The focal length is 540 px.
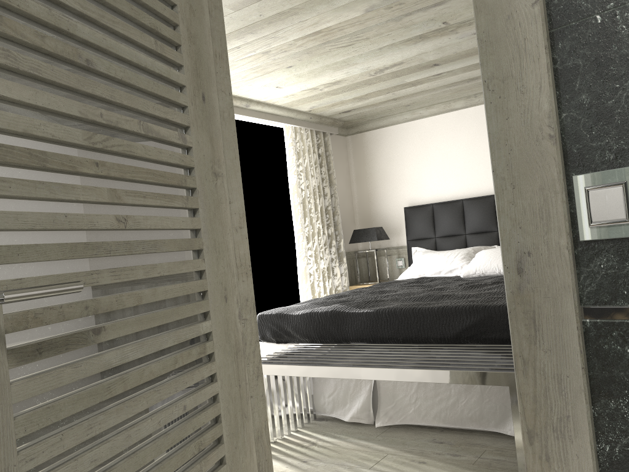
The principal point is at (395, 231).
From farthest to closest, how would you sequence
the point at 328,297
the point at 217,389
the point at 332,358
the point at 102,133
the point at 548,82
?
1. the point at 328,297
2. the point at 332,358
3. the point at 217,389
4. the point at 102,133
5. the point at 548,82

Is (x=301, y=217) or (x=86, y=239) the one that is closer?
(x=86, y=239)

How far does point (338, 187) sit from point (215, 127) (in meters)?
5.13

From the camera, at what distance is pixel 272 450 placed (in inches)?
134

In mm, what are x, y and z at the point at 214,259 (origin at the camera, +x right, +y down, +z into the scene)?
(-596, 91, 1773)

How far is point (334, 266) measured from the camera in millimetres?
6547

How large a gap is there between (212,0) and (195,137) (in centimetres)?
60

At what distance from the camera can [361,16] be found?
368cm

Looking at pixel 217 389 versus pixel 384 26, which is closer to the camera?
pixel 217 389

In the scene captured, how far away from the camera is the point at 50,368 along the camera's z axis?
1.12m

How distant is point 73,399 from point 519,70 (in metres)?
1.16

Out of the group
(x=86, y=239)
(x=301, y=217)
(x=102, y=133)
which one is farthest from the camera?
(x=301, y=217)

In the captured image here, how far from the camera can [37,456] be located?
1039 millimetres

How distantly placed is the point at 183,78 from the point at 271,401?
8.03 ft

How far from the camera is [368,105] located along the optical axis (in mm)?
6114

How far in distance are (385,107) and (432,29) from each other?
7.53 feet

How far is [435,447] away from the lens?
3.16 metres

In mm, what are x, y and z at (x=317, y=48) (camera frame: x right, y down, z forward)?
(-600, -1432, 4186)

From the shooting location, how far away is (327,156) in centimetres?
665

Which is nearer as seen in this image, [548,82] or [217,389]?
[548,82]

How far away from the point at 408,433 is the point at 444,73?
3.36m

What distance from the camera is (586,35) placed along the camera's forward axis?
102 centimetres

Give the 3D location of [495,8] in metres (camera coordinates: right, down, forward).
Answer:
(0.21, -0.47, 1.12)
